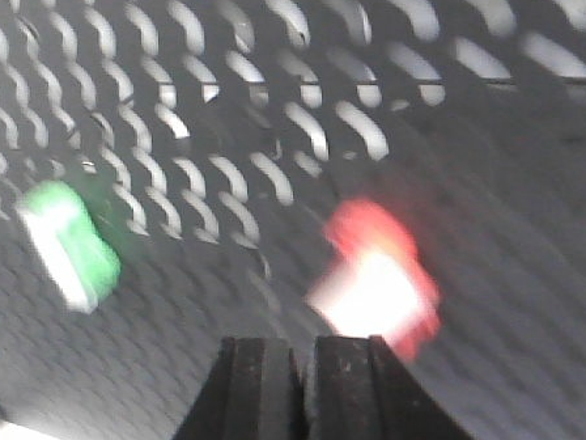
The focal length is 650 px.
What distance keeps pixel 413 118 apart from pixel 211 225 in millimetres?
87

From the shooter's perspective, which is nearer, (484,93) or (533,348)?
(484,93)

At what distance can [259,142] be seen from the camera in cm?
20.3

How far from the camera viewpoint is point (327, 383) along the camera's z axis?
8.8cm

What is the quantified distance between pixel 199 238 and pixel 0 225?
11.3 centimetres

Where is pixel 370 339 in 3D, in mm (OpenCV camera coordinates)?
(12, 19, 103)

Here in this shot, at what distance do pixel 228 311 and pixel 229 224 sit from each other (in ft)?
0.14

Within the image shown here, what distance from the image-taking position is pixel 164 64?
20.1cm

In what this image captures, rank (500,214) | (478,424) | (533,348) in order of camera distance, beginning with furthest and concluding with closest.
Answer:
(478,424) > (533,348) > (500,214)

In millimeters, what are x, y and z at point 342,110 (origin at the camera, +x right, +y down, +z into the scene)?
(14, -31, 183)

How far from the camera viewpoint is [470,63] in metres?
0.16

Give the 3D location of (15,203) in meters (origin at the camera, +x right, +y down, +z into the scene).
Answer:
(-0.117, -0.007, 0.277)

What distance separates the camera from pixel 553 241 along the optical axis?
17.8 centimetres

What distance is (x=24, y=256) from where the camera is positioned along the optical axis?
0.978 ft

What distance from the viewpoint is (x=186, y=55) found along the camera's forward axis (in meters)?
0.20

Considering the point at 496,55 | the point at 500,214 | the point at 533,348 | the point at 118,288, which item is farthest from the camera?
the point at 118,288

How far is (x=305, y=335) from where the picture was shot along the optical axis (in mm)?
246

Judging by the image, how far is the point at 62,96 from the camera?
225 mm

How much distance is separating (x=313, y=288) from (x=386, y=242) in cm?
4.0

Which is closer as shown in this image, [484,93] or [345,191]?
[484,93]

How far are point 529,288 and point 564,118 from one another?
2.16 inches

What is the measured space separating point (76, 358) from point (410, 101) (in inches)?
9.26
